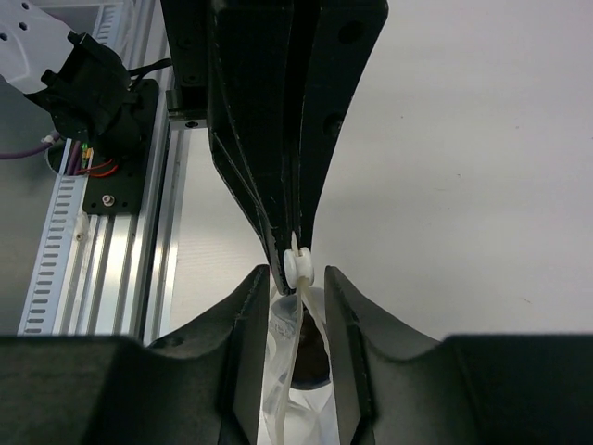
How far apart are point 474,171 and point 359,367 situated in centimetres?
43.9

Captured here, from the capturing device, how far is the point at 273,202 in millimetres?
142

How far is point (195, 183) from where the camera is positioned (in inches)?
17.94

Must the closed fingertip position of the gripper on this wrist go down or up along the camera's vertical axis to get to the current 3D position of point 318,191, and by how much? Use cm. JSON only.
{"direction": "up", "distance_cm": 3.3}

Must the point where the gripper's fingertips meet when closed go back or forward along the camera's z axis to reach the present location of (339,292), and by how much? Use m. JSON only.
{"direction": "back", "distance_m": 0.039}

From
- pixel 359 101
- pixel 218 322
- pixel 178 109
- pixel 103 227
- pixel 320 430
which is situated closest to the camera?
pixel 218 322

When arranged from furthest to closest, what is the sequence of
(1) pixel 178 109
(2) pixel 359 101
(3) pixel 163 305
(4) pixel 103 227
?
(2) pixel 359 101 → (4) pixel 103 227 → (3) pixel 163 305 → (1) pixel 178 109

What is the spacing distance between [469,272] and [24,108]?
0.629 metres

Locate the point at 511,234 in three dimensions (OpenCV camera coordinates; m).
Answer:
(0.243, 0.009, 0.414)

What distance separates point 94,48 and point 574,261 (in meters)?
0.549

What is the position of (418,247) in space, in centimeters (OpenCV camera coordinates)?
(13.5, 2.4, 41.4)

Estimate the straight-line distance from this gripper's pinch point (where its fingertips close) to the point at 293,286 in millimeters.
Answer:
6

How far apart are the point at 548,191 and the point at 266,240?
1.348ft

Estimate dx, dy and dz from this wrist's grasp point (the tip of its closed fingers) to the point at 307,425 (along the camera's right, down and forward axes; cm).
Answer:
(0.9, 17.9, 21.2)

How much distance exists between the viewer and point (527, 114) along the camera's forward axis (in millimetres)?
464

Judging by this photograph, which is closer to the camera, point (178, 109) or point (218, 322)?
point (218, 322)

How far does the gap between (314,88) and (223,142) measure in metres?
0.058

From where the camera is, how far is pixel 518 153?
1.467ft

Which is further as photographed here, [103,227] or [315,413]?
[103,227]

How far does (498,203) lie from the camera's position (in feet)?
1.400

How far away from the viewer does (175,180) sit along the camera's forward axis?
1.514ft

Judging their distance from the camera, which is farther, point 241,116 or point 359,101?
point 359,101

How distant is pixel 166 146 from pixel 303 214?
392 millimetres

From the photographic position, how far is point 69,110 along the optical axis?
0.349 meters

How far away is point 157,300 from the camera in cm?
41.0

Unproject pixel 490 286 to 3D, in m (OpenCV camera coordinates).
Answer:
(0.209, 0.066, 0.396)

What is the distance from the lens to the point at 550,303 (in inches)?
15.25
